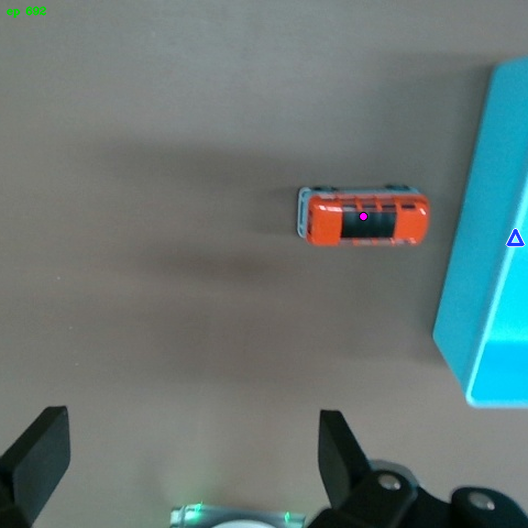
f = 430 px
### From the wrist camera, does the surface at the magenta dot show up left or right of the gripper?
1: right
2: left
1

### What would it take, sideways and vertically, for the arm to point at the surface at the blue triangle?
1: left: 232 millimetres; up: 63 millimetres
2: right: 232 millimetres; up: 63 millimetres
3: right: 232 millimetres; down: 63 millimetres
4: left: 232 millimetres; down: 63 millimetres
2

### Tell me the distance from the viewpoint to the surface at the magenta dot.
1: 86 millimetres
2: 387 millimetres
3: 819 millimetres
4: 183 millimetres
2

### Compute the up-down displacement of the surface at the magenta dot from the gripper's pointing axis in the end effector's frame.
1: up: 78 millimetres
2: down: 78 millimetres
1

